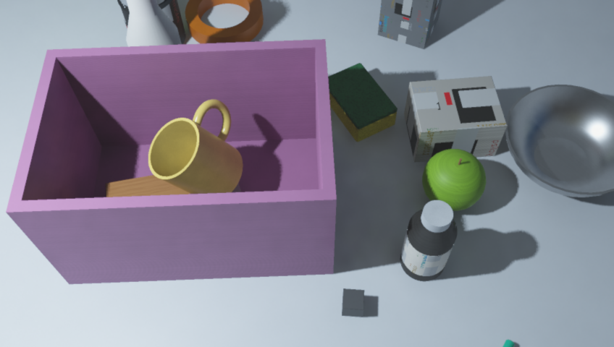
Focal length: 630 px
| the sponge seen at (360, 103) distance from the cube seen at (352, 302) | 26.4 centimeters |
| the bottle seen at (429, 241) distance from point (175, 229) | 25.3 centimeters |
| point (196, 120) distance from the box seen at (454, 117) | 30.3 centimeters |
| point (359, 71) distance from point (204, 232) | 33.5 centimeters |
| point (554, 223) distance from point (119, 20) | 67.1 centimeters |
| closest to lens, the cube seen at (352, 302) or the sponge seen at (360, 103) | the cube |
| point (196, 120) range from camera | 67.7 centimeters |
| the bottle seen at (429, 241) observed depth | 63.7 centimeters |
